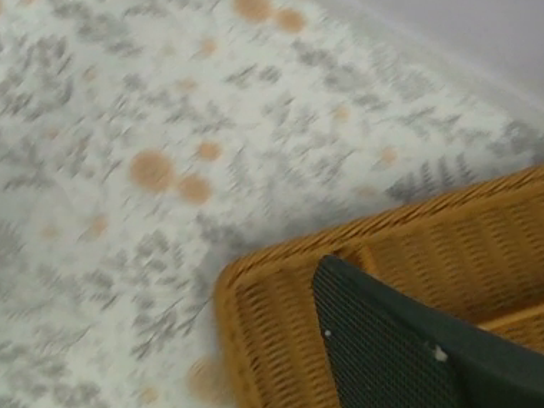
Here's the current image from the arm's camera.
The vector from the surface at (116, 258) to the surface at (15, 299) has a length of 0.089 m.
The vector from the surface at (291, 110) to the surface at (239, 136) has a length of 0.057 m.
The vector from the surface at (428, 27) to the surface at (251, 385) has a length of 0.395 m.
In this image, the depth of the surface at (428, 27) is roughly 0.638 m.
Seen from the camera, the surface at (239, 136) lies at a depth of 0.563 m.
